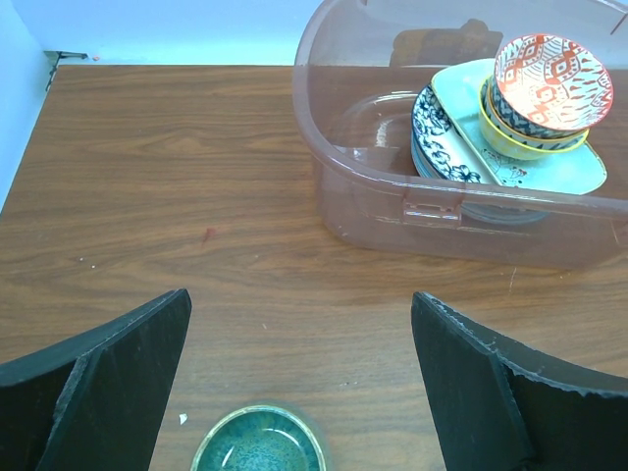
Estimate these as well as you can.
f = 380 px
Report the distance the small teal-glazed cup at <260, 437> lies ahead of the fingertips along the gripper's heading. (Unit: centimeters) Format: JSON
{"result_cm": 1.0}
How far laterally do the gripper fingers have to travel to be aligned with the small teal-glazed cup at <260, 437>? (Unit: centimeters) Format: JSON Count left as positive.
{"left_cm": 4.3}
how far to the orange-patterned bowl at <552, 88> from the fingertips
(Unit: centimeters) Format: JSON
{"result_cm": 41.8}
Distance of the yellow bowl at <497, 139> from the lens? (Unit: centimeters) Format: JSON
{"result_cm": 40.5}
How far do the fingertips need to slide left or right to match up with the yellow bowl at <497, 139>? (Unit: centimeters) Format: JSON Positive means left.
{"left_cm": -20.0}
